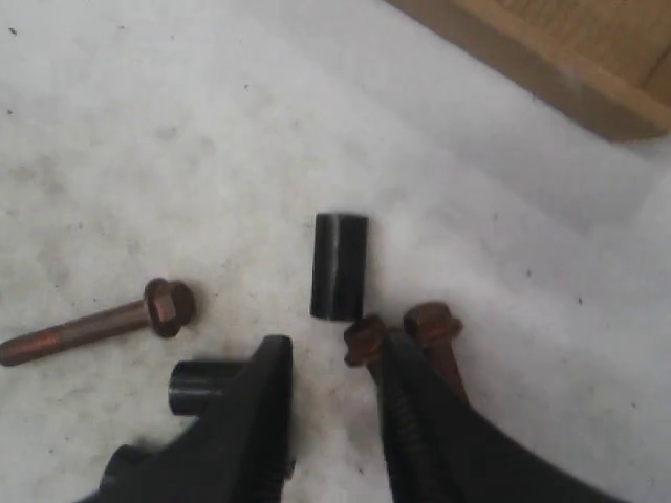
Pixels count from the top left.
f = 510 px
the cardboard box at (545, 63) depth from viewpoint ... 14 cm
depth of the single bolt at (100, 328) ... 18 cm
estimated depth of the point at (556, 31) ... 17 cm
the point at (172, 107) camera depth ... 19 cm
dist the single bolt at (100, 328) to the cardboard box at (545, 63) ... 17 cm
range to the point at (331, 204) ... 18 cm
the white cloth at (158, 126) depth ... 19 cm
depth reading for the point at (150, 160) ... 19 cm
